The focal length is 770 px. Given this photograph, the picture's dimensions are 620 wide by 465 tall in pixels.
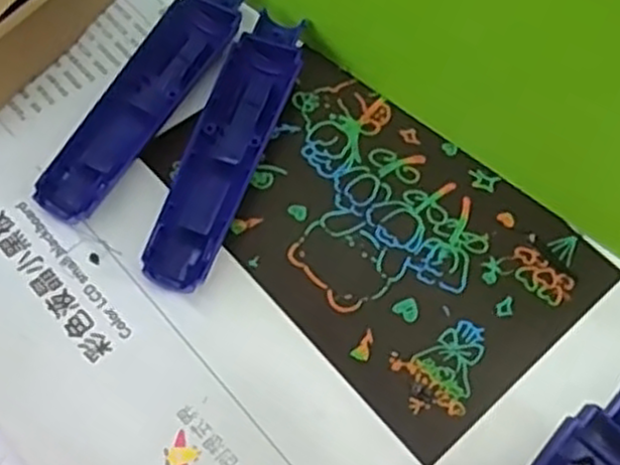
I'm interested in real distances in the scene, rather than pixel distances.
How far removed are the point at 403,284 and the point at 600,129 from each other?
15.4 centimetres

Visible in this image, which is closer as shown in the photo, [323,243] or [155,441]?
[155,441]

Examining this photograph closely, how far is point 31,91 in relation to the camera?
409 mm

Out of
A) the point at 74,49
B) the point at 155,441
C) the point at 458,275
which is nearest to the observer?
the point at 155,441

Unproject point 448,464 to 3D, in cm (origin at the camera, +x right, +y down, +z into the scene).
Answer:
(6.0, 10.2, 33.9)

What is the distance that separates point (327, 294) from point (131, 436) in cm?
11.0

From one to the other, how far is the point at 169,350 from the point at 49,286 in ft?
0.21

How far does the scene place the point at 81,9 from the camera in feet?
1.35

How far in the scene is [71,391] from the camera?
341mm

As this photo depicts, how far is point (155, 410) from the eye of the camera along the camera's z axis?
13.30 inches

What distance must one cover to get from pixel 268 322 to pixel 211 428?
0.06 metres

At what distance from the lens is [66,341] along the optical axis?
0.35 meters

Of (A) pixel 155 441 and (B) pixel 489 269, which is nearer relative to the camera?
(A) pixel 155 441

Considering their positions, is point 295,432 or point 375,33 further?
point 375,33

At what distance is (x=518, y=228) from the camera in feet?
1.30

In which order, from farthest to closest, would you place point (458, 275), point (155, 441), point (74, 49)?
point (74, 49) > point (458, 275) > point (155, 441)

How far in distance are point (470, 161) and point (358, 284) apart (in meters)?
0.10

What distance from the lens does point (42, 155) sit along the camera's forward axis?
1.272 feet

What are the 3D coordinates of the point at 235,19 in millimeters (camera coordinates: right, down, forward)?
(-41, -117, 419)

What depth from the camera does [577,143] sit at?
43.3 centimetres

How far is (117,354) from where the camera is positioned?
350 millimetres

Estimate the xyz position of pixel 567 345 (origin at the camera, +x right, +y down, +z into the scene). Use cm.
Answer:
(12.3, 5.4, 36.9)

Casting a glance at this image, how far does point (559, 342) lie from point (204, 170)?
0.629 feet
